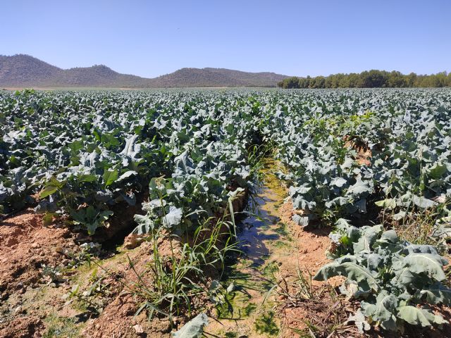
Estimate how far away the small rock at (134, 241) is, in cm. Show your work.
Opposite edges: (124, 241), (143, 241)
Actual size ≈ 22.1 cm
Size in pixels = 143 − 124 = 19 px
Focal length ≈ 300 px
Depth = focal length × actual size ÷ size in pixels = 300 × 22.1 ÷ 19 = 348.9 cm
